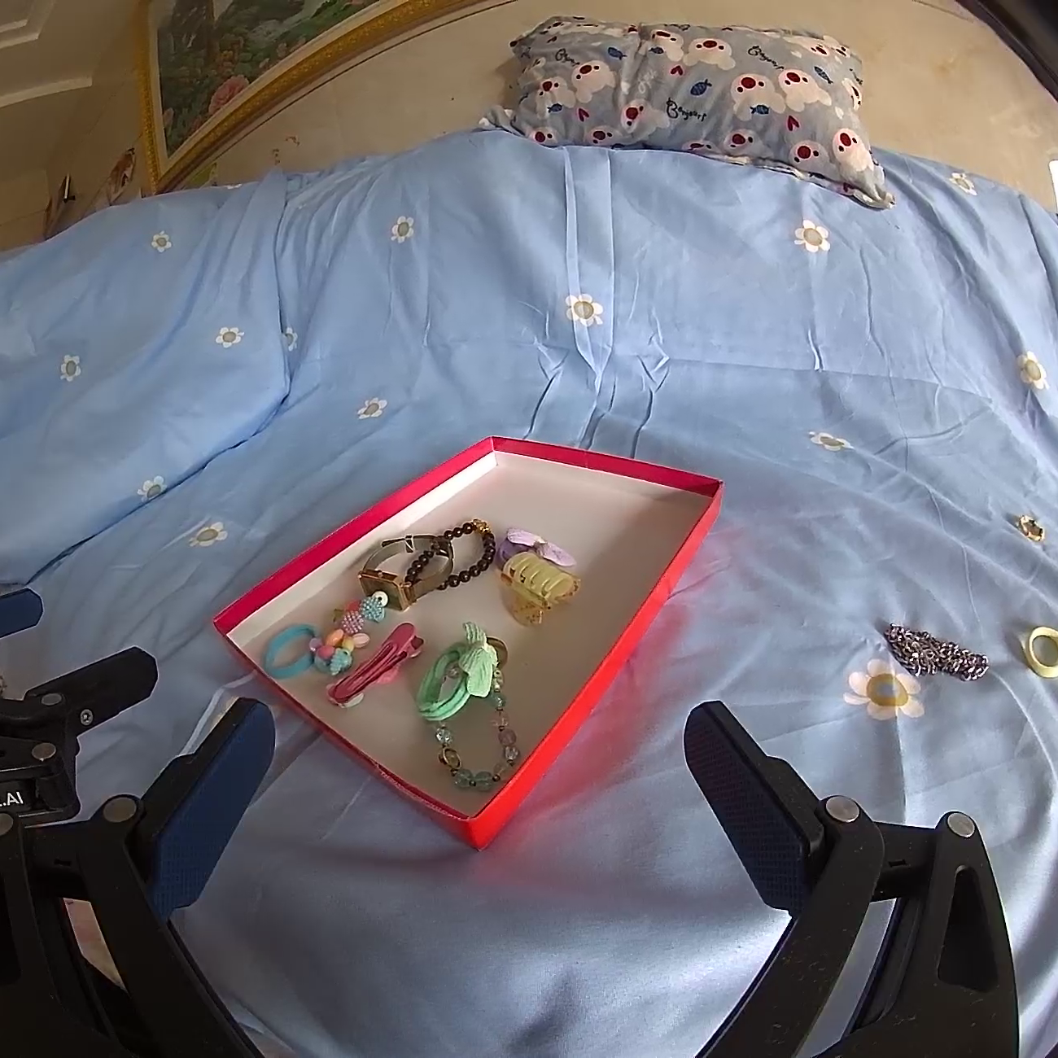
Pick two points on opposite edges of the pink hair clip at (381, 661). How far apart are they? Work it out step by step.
Actual span ≈ 5.6 cm
Edge pixels: (334, 704), (416, 632)
Span in pixels = √((416 - 334)² + (704 - 632)²) = 109 px
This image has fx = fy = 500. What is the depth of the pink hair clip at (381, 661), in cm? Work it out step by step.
Depth = focal length · actual span / span in pixels = 500 · 5.6 / 109 = 25.7 cm
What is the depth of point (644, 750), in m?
0.186
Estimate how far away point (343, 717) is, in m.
0.234
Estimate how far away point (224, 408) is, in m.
0.718
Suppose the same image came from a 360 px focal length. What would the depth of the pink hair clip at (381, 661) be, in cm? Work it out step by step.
Depth = focal length · actual span / span in pixels = 360 · 5.6 / 109 = 18.5 cm
